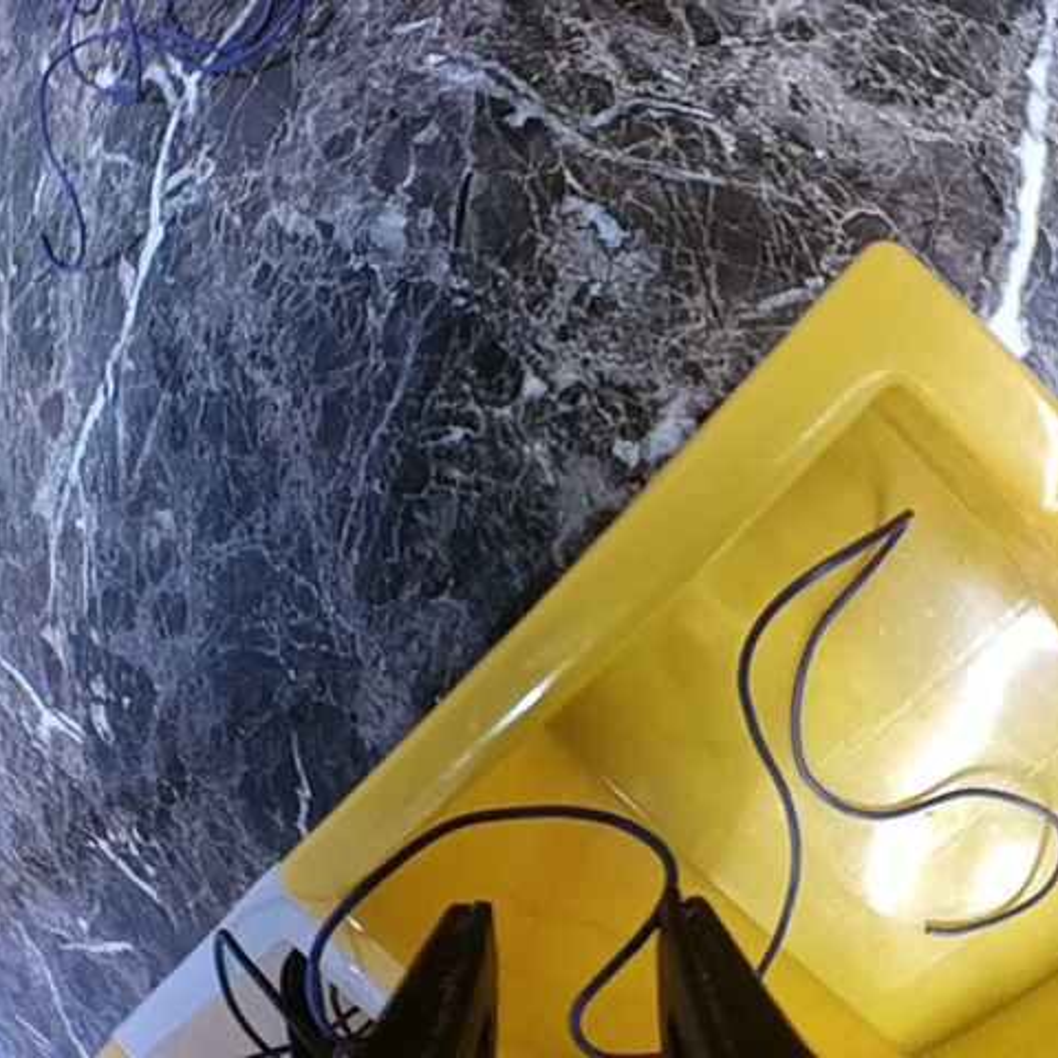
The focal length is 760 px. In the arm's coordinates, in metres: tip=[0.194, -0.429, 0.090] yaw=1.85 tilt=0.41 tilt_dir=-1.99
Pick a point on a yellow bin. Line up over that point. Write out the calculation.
Yellow bin: at (1037, 651)
Where the gripper would land: (679, 732)
Error right in the image ≈ 0.075 m
Error up in the image ≈ 0.022 m
Image right, in the arm's axes = (cos(yaw), sin(yaw)) = (cos(1.85), sin(1.85)) = (-0.276, 0.961)
Image up, in the arm's axes = (-sin(yaw), cos(yaw)) = (-0.961, -0.276)
Move = error right * image right + error up * image up = 0.075 * (-0.276, 0.961) + 0.022 * (-0.961, -0.276) = (-0.042, 0.066) m
Target = tip + move = (0.194, -0.429) + (-0.042, 0.066) = (0.152, -0.363) m
Distance to move = sqrt((-0.042)^2 + 0.066^2) = 0.078 m
Lined up already (within 0.02 m)? 0.078 >= 0.02, so no
